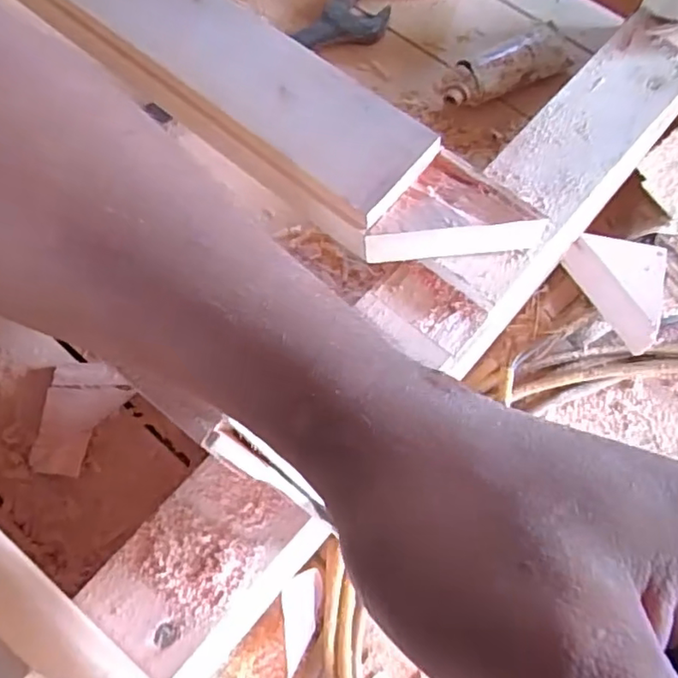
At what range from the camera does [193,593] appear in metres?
0.255

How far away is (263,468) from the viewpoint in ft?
0.766

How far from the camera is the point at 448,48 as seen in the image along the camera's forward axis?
428mm

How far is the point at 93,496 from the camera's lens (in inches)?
12.22

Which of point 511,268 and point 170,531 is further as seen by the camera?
point 511,268

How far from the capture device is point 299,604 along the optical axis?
36.8cm

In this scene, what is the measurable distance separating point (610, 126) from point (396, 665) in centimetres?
35.0

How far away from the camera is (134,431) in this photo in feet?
1.056

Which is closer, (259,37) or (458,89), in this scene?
(259,37)

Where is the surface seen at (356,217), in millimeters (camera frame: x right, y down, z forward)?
(8, -58, 284)

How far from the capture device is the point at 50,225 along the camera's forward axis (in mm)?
172

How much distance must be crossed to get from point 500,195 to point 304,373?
18.1 centimetres

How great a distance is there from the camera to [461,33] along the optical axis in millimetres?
428

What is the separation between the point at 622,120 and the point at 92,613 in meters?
0.376

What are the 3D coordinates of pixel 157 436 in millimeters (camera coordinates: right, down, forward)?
(-99, 53, 323)

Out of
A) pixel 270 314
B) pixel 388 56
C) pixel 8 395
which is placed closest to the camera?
pixel 270 314

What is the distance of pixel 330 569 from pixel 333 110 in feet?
0.891

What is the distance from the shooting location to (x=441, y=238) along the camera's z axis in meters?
0.294

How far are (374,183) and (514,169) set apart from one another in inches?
3.89

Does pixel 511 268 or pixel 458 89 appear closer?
pixel 511 268

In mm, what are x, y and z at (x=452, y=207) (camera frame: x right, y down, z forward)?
(55, -64, 288)

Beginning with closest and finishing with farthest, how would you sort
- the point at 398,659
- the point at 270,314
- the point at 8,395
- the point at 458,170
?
the point at 270,314 → the point at 458,170 → the point at 8,395 → the point at 398,659

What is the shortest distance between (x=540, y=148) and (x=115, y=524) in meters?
0.309
